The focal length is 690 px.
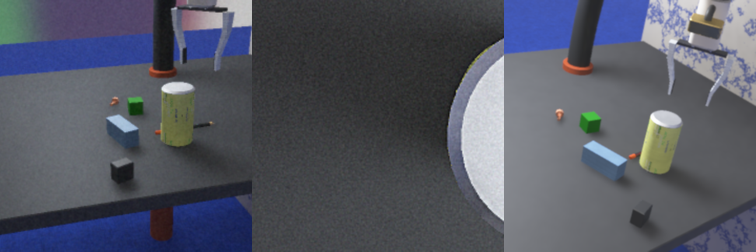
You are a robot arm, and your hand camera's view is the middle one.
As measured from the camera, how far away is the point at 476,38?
308 mm

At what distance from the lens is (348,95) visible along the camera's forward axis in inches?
12.55

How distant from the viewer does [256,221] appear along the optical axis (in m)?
0.331

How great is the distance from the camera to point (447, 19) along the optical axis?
30.9 centimetres

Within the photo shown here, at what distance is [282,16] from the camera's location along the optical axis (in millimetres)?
319
